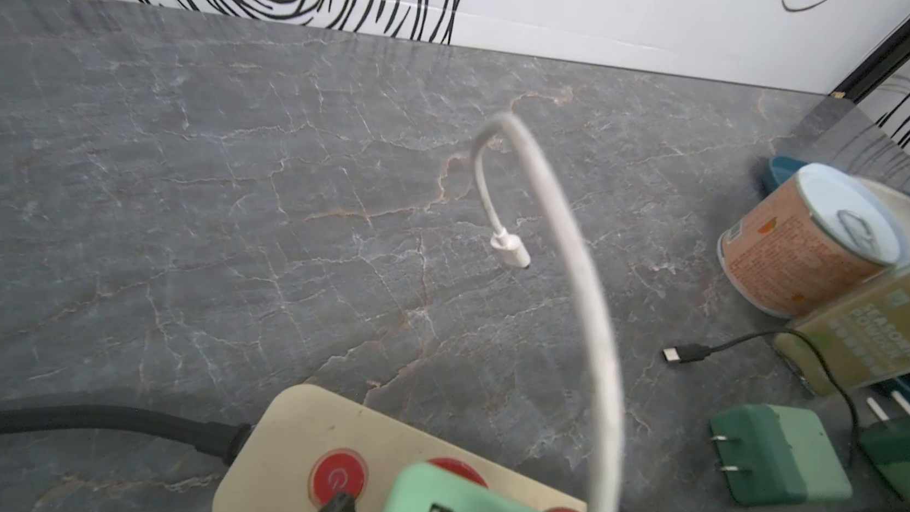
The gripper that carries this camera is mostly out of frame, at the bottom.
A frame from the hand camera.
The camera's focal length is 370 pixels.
> how much do we shift the wrist sideways to center the fingers on the mint charger at <439, 509>
0.7 cm left
